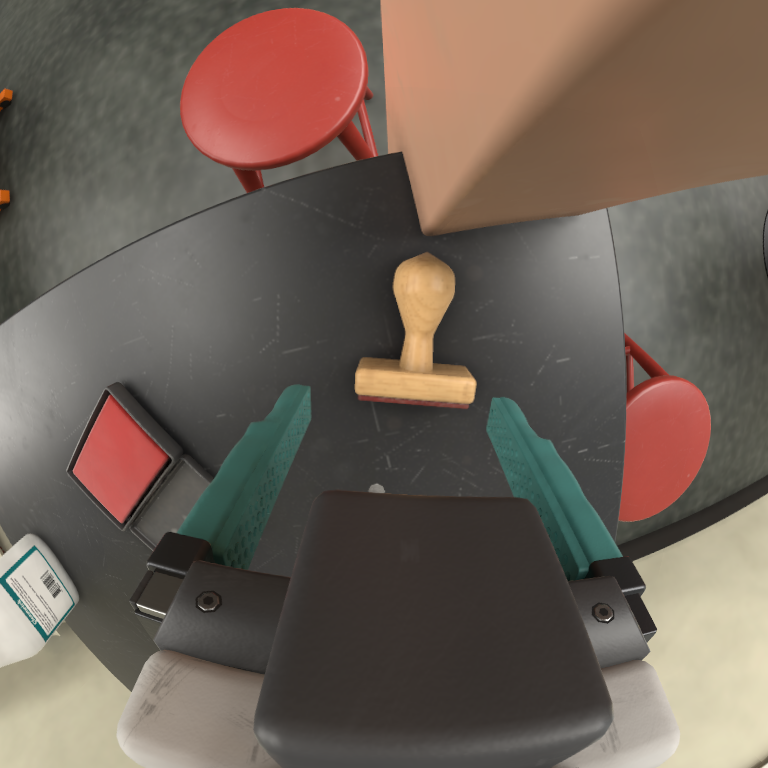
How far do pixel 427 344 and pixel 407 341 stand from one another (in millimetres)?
10

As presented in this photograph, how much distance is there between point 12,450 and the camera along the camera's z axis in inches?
9.85

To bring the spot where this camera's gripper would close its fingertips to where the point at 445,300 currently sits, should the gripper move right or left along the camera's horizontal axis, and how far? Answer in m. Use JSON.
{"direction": "right", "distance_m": 0.023}

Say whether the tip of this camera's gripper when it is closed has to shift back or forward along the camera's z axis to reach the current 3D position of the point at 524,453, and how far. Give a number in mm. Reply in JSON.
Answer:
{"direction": "back", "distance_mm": 48}

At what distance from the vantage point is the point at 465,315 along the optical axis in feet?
0.683

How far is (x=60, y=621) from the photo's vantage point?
0.257 meters

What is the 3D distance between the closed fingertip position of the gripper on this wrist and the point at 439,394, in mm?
31

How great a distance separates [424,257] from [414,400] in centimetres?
7.3

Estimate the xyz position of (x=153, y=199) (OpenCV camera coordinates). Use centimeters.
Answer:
(-66.0, -52.8, 85.4)

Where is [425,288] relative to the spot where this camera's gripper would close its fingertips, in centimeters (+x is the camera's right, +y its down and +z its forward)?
(1.2, -5.6, 0.6)

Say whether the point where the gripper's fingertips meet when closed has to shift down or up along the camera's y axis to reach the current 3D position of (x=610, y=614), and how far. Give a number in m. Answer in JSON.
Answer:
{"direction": "down", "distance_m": 0.029}

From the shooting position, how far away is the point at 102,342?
21.7cm

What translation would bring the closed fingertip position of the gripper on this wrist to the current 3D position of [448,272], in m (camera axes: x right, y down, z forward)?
(0.024, -0.065, 0.009)

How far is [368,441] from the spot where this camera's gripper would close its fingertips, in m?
0.070

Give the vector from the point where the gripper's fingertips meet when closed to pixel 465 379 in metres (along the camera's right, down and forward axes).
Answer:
(0.034, -0.013, 0.021)

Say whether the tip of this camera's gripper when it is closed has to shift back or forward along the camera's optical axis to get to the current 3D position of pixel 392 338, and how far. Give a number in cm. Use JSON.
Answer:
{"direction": "forward", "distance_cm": 4.5}

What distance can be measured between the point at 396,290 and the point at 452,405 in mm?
65

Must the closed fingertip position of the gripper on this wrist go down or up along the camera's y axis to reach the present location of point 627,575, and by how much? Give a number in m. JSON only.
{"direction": "down", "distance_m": 0.033}

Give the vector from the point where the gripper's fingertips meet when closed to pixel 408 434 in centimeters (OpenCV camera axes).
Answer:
(0.8, 2.0, 6.1)

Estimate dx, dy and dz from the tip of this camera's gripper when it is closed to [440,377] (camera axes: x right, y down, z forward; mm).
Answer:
(21, -14, 21)
